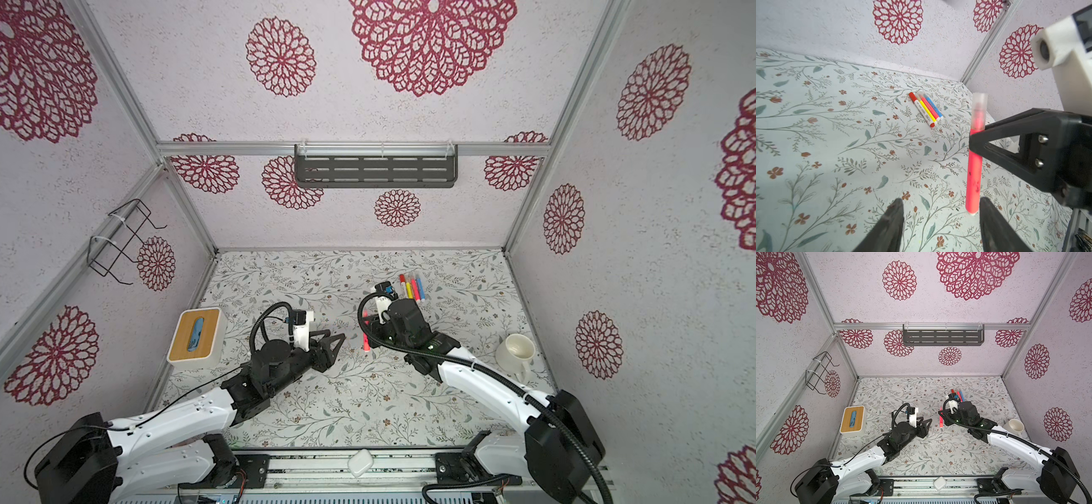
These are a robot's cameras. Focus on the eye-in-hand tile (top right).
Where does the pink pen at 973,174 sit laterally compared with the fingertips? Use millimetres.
right: 35 mm
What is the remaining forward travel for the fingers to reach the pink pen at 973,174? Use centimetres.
about 6 cm
